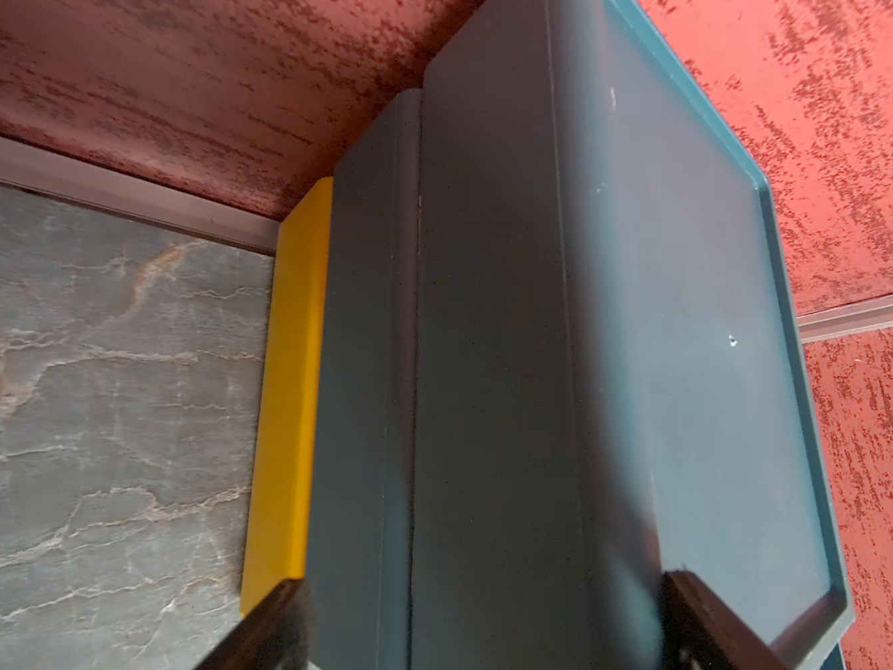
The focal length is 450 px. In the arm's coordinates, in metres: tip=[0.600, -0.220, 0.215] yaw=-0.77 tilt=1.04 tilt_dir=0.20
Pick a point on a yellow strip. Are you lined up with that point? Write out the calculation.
Yellow strip: at (292, 363)
Going straight down, the gripper lands at: (216, 543)
Gap right in the image ≈ 0.005 m
Gap up in the image ≈ 0.079 m
Image right, in the arm's axes = (cos(yaw), sin(yaw)) = (cos(-0.77), sin(-0.77)) = (0.718, -0.696)
Image up, in the arm's axes = (-sin(yaw), cos(yaw)) = (0.696, 0.718)
Move = gap right · image right + gap up · image up = 0.005 · (0.718, -0.696) + 0.079 · (0.696, 0.718) = (0.059, 0.053) m
New position = tip + move = (0.600, -0.220) + (0.059, 0.053) = (0.659, -0.167) m
Length of the move = √(0.059² + 0.053²) = 0.079 m
Lined up (within 0.02 m)? 0.079 ≥ 0.02, so no
